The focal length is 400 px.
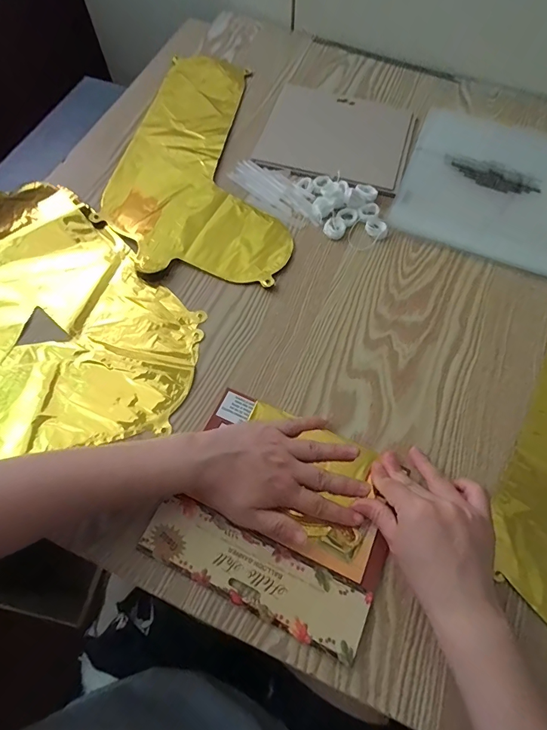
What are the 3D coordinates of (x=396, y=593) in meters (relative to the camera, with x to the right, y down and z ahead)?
(0.101, 0.188, 0.330)

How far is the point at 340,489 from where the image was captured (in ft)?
1.157

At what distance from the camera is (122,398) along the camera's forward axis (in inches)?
15.74

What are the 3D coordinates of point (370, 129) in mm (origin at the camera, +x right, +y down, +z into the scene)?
(147, -357, 608)

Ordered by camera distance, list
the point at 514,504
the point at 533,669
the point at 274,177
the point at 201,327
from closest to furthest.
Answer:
the point at 533,669
the point at 514,504
the point at 201,327
the point at 274,177

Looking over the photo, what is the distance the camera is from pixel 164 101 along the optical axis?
60.3 cm

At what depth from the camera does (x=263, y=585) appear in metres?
0.328

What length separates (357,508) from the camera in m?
0.348

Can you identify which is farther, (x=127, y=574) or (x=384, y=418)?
(x=384, y=418)

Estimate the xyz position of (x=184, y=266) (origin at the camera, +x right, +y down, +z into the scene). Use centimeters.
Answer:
(-10.4, -11.6, 47.0)

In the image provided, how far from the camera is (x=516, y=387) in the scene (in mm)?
411

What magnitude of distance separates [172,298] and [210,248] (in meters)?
0.078

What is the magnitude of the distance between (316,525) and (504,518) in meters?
0.168

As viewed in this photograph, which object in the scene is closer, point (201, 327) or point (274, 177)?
point (201, 327)

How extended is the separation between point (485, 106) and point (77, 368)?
689mm

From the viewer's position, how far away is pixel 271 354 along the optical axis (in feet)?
1.396

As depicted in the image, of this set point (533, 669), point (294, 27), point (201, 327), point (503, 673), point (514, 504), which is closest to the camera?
point (503, 673)

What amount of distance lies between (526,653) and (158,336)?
1.406 feet

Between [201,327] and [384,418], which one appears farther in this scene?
[201,327]

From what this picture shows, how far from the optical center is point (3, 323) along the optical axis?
432 mm

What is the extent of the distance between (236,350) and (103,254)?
207 mm

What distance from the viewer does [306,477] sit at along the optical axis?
1.155 ft

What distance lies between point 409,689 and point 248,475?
20.0 cm
